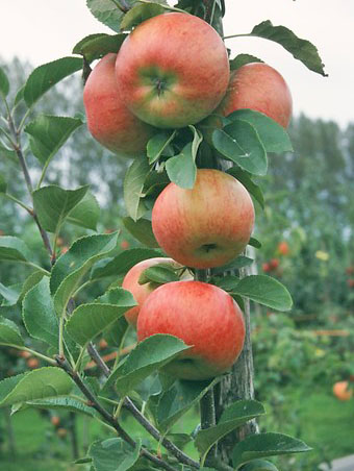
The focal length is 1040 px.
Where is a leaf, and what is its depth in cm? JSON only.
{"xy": [146, 361], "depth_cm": 68.4}
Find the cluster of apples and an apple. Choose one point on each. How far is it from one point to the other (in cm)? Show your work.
Cluster of apples: at (180, 216), depth ≈ 70.9 cm
Apple: at (172, 70), depth ≈ 71.8 cm
Gap in the image plane ≈ 10.1 cm
Depth gap = 71.8 - 70.9 = 0.9 cm
Total distance = sqrt(gap in the image plane^2 + depth gap^2) = sqrt(10.1^2 + 0.9^2) = 10.1 cm
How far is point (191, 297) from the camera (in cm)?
71.4
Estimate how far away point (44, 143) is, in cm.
83.5
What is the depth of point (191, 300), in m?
0.712
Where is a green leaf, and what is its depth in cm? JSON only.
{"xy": [77, 266], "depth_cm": 74.1}
